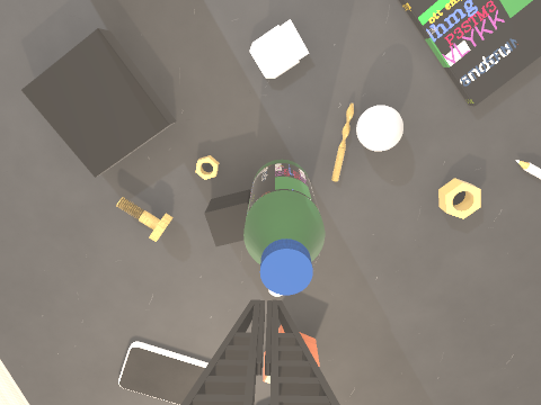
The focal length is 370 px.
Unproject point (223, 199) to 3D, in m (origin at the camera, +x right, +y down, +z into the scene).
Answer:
(-0.045, -0.003, 0.357)

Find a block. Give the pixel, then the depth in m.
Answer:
(228,217), 0.335 m

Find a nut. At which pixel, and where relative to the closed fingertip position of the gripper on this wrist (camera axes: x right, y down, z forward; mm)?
(203, 172), offset (-62, -61, 237)

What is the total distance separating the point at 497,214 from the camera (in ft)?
1.224

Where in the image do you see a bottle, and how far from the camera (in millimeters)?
[283,226], 231 millimeters

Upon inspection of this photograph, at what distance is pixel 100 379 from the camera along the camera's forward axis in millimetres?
448

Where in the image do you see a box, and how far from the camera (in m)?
(99, 102), 0.317 m

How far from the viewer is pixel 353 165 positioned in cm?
35.8

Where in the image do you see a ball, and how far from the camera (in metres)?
[380, 127], 0.307 metres

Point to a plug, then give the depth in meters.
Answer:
(278, 50), 0.315 meters

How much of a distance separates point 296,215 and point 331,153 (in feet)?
0.441

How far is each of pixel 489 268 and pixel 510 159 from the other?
118 mm

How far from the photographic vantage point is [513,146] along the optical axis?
0.351 metres

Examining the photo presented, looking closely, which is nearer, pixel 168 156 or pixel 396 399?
pixel 168 156

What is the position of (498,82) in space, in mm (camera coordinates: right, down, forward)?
(197, -104, 321)

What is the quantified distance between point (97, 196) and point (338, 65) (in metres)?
0.261

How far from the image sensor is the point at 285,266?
0.210 metres

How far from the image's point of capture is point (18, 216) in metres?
0.379

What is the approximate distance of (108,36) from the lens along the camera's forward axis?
309mm

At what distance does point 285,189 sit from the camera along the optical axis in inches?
10.46

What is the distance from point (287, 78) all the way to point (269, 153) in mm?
70

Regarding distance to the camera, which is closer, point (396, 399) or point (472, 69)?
point (472, 69)
